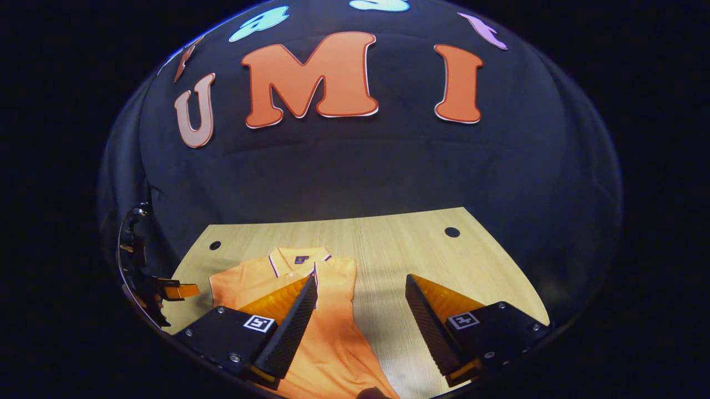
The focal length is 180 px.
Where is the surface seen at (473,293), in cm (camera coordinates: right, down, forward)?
(26.5, 22.9, 28.5)

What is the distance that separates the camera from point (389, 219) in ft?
1.935

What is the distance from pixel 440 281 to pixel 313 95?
0.573 meters

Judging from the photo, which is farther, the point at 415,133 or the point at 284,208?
the point at 284,208

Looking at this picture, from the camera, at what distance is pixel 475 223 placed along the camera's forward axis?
515 mm

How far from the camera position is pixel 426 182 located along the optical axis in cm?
52.6

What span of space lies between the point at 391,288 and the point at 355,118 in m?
0.455

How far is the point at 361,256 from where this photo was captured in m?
0.448

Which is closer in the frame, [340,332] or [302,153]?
[340,332]

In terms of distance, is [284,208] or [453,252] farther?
[284,208]

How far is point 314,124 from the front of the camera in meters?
0.392

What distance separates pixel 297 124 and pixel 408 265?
0.484 metres

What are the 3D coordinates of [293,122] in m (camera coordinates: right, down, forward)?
(-0.156, -0.231, 0.381)

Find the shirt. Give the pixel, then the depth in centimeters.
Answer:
(333, 332), 24.8 centimeters

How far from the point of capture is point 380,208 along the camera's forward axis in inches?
23.12

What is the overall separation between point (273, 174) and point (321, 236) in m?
0.256

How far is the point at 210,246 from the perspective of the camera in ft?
1.536

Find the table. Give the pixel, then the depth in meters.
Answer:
[399,244], 0.480 meters

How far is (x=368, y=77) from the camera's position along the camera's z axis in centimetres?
31.4
